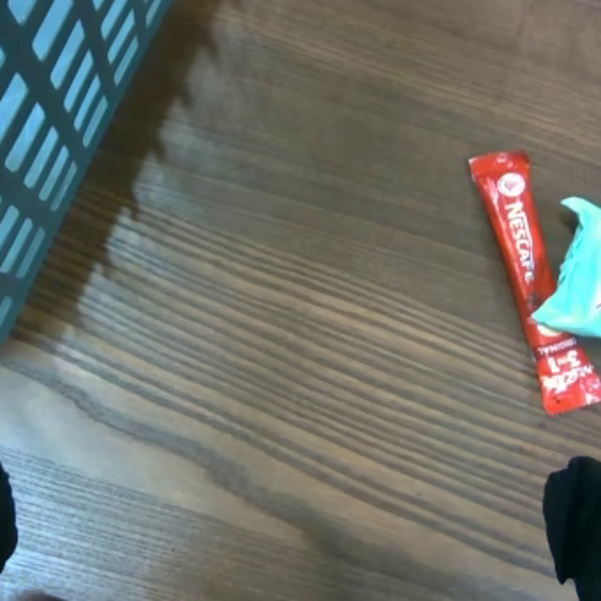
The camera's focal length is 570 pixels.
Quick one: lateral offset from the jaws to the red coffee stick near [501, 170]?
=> 4.9 inches right
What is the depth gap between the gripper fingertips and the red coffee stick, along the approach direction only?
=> 10.3 inches
